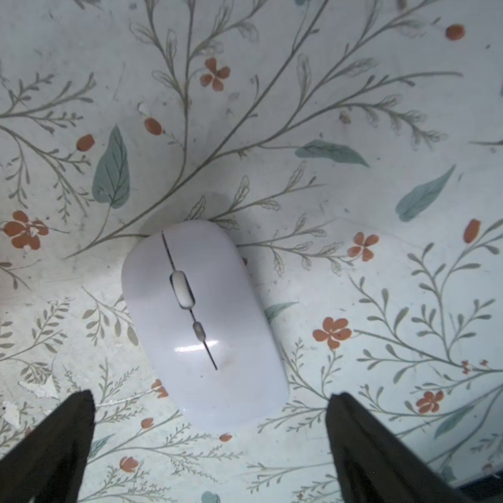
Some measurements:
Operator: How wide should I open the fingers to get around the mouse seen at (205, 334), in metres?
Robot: 0.058 m
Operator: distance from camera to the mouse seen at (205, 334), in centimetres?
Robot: 12.8 cm
